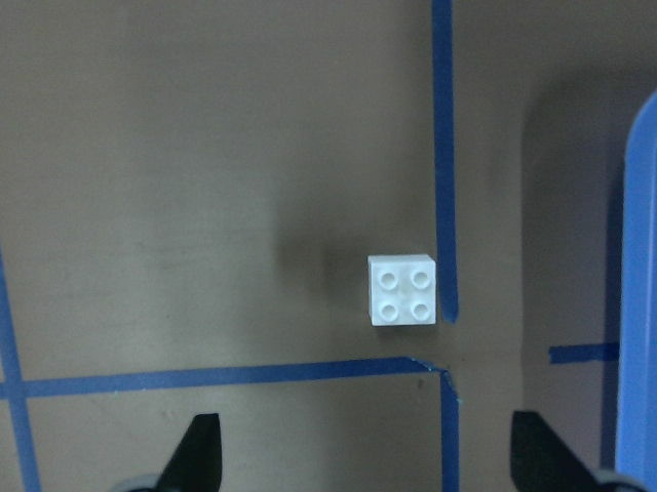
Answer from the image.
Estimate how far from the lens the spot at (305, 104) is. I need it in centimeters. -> Roughly 23.2 cm.
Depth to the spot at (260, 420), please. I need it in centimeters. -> Roughly 26.0 cm.
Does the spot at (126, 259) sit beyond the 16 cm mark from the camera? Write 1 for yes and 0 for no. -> 1
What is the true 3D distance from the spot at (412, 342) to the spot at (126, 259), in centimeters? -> Roughly 15.5 cm.
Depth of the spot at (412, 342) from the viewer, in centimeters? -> Roughly 25.3 cm.
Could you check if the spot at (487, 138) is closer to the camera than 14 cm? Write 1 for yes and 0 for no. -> 0
